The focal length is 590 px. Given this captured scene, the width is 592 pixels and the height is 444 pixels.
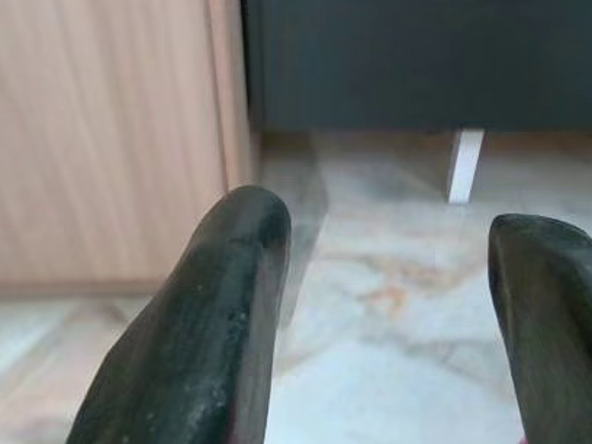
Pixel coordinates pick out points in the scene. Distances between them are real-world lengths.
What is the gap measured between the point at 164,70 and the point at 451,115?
429 millimetres

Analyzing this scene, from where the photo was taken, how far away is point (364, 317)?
0.88 m

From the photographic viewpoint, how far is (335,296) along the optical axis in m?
0.91

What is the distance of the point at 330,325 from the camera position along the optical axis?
34.08 inches

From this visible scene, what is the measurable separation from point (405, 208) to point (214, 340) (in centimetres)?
102.4

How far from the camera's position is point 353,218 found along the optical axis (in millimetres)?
1043

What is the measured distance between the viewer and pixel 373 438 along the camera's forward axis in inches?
28.94

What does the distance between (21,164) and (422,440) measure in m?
0.57

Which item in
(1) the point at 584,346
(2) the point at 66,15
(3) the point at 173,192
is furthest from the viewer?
(3) the point at 173,192

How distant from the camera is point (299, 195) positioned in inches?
42.99

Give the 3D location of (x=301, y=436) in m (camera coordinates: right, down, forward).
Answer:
(0.008, 0.260, 0.740)

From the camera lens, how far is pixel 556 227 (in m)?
0.09

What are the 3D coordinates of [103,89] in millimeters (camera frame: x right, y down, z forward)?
(-196, -137, 621)

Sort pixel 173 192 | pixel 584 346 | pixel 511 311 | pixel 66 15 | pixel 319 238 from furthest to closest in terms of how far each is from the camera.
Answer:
pixel 319 238 > pixel 173 192 > pixel 66 15 > pixel 511 311 > pixel 584 346

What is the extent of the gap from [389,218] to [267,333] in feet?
3.20

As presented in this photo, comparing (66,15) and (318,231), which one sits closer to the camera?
(66,15)

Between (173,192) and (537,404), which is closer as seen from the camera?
(537,404)

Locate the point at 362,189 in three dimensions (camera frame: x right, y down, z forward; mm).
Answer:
(125, -61, 1105)

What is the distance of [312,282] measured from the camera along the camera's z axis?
0.93 meters

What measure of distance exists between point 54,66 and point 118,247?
0.25m

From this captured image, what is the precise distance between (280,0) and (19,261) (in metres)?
0.47

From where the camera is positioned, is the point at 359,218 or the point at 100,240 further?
the point at 359,218

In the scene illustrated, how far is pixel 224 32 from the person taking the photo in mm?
591
